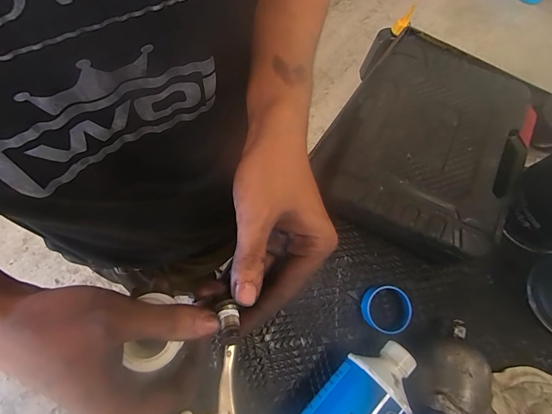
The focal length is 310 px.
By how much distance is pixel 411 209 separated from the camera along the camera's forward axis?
12.66 inches

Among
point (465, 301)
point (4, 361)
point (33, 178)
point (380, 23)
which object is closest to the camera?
point (4, 361)

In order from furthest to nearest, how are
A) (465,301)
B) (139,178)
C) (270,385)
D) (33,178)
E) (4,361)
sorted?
(465,301)
(270,385)
(139,178)
(33,178)
(4,361)

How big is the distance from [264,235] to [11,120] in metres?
0.16

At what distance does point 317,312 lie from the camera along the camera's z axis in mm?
336

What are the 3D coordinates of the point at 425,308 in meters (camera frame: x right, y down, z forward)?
(0.167, 0.114, 0.344)

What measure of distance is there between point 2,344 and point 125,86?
0.534 ft

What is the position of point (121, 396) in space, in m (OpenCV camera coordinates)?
(-0.088, 0.108, 0.176)

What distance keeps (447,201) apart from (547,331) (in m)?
0.19

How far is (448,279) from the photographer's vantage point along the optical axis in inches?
14.16

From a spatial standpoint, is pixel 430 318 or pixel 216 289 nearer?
pixel 216 289

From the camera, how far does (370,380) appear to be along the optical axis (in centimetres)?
26.8

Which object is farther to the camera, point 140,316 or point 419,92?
point 419,92

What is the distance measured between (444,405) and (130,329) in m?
0.26

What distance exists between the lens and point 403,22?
49.7 centimetres

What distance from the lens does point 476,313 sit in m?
0.35

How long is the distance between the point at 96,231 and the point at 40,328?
14.7 cm

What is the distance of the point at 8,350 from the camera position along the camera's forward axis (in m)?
0.17

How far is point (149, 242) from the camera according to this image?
13.49 inches

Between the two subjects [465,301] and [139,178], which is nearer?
[139,178]

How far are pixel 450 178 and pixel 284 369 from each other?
27.0cm

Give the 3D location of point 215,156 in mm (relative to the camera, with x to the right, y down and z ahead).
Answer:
(-55, -46, 283)

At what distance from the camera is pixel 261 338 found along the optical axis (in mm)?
332
